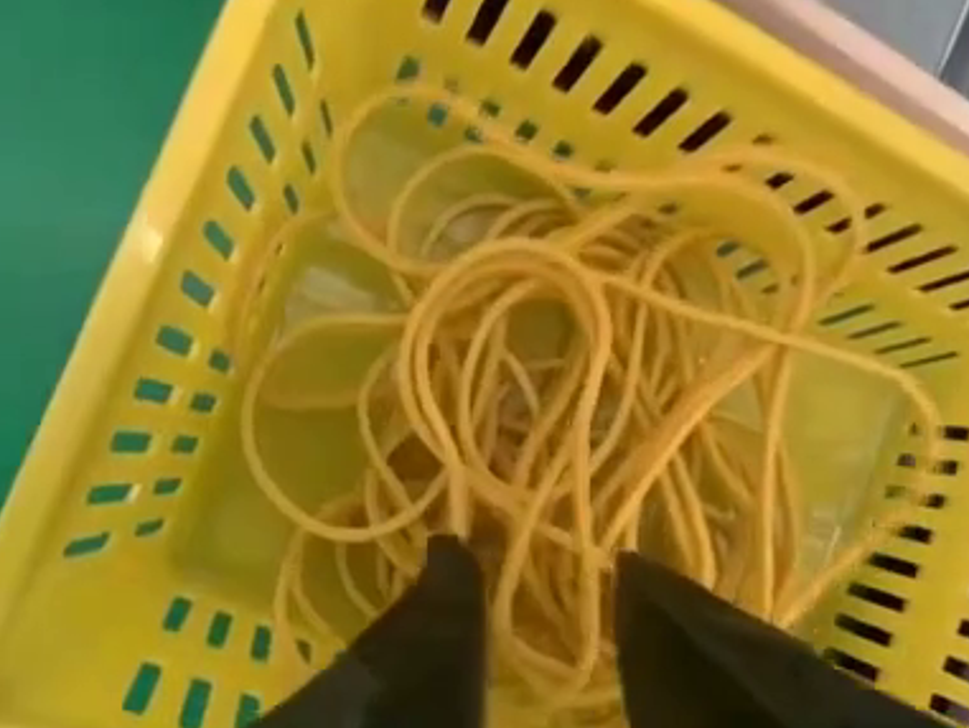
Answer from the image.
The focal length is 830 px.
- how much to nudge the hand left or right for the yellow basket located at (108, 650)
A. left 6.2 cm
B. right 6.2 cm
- A.
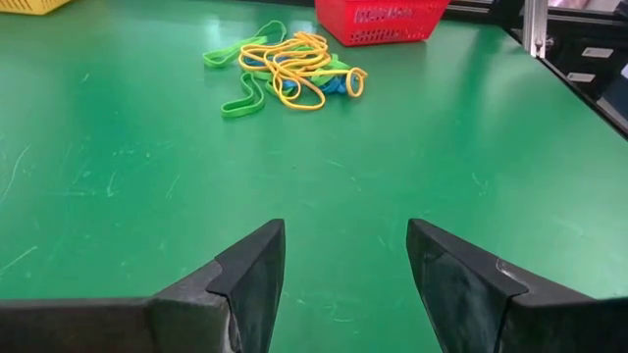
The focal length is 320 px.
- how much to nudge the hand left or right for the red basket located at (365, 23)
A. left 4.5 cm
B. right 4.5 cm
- B.
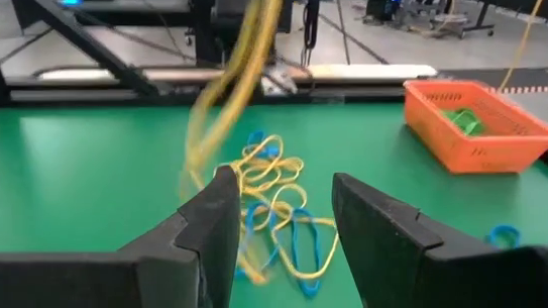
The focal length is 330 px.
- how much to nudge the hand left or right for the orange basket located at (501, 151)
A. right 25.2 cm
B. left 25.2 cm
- A.
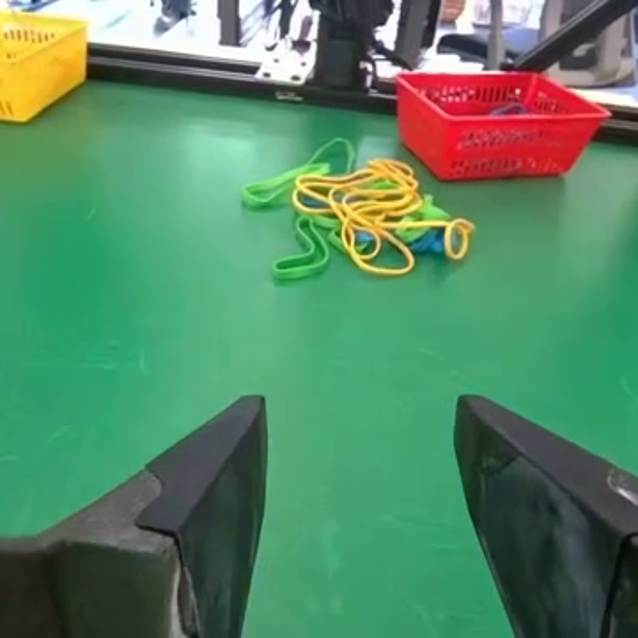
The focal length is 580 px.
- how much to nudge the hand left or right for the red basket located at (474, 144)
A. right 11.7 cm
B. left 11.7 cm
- A.
